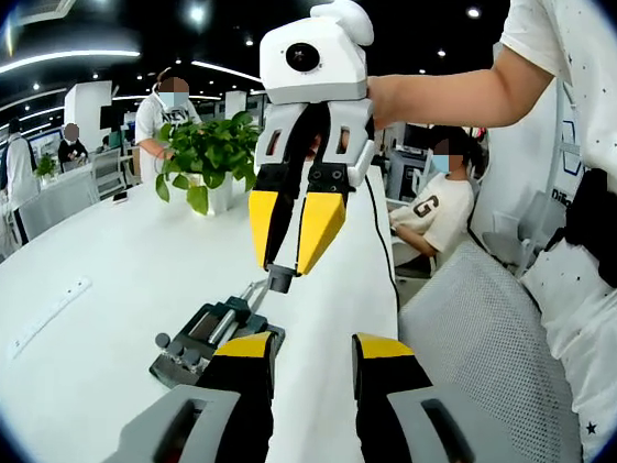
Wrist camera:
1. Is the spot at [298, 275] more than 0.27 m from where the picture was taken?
no
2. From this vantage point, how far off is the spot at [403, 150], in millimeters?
3089
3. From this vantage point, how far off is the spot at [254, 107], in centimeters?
539.1
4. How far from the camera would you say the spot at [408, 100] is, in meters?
0.208
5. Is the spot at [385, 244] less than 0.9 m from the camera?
yes
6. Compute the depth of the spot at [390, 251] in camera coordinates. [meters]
0.532
